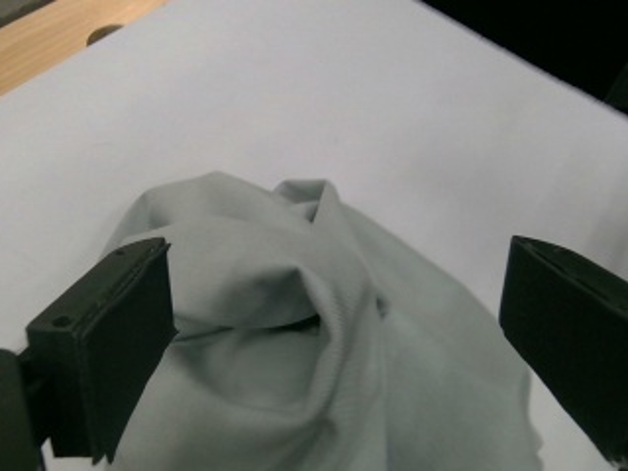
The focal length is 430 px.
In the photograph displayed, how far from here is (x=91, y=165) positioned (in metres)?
0.308

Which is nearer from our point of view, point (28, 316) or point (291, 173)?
point (28, 316)

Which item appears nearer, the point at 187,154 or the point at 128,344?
the point at 128,344

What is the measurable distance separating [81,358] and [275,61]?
36.7 cm

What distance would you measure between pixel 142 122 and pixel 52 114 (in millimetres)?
70

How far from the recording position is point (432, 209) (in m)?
0.333

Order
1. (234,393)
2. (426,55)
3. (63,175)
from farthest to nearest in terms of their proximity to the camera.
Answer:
(426,55) > (63,175) > (234,393)

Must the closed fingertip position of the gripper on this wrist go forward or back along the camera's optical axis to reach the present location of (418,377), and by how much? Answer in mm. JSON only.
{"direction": "forward", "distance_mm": 144}

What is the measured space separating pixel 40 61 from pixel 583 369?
45.0cm

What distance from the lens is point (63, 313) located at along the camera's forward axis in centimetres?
6.3

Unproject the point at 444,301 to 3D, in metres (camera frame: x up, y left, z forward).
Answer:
(-0.045, -0.089, 0.295)

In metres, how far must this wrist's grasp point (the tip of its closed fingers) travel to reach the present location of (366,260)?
0.187

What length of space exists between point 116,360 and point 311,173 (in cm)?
27.3

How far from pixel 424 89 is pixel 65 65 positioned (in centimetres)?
31.3

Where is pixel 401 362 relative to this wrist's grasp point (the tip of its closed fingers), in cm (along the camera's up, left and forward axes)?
(-6.9, -4.8, 14.5)

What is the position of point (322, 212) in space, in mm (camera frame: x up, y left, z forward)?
(16, -6, 297)

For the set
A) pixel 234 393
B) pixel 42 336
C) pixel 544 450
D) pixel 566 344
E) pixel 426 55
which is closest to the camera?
pixel 42 336

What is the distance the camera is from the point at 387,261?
303 millimetres

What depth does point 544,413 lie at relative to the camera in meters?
0.273

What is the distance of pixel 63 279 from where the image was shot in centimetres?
26.8

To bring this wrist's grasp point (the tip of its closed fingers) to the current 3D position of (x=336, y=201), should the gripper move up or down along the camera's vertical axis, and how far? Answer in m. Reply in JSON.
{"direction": "up", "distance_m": 0.033}

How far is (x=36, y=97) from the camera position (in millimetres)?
328

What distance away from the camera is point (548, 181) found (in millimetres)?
362

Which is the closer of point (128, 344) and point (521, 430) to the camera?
point (128, 344)

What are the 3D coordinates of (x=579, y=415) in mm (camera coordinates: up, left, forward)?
(-32, -47, 77)

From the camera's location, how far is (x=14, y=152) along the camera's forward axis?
0.995 feet

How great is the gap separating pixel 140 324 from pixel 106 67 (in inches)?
13.70
